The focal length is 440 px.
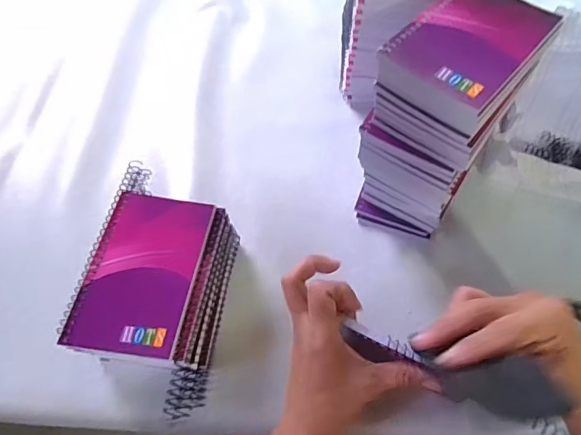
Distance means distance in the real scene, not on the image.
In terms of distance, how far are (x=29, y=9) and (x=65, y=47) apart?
0.078m

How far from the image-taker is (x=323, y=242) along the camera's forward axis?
1.480 feet

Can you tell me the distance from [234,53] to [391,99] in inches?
13.29

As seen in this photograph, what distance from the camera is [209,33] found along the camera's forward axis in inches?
23.88

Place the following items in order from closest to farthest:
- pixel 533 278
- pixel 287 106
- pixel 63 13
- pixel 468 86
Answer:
pixel 468 86, pixel 533 278, pixel 287 106, pixel 63 13

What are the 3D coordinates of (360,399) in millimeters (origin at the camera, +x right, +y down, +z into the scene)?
(51, 131, 316)

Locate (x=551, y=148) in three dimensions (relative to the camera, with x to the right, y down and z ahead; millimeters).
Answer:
(303, -81, 492)

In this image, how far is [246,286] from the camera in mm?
417

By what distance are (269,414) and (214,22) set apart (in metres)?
0.503

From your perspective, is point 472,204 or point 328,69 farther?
point 328,69

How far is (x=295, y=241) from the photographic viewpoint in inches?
17.80

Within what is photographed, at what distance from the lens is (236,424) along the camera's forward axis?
36.3cm

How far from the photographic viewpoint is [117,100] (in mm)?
541

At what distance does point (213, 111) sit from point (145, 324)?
0.296 metres

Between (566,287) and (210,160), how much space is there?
393mm

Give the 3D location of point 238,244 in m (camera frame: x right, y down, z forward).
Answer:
(-0.050, 0.026, 0.440)

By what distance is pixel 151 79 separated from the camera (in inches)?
22.02

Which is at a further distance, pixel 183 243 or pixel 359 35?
pixel 359 35

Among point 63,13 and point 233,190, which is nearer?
point 233,190

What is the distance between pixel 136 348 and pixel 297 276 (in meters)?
0.125

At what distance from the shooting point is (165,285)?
34.4cm

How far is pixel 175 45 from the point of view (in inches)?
23.30

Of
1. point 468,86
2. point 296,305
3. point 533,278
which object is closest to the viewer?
point 468,86
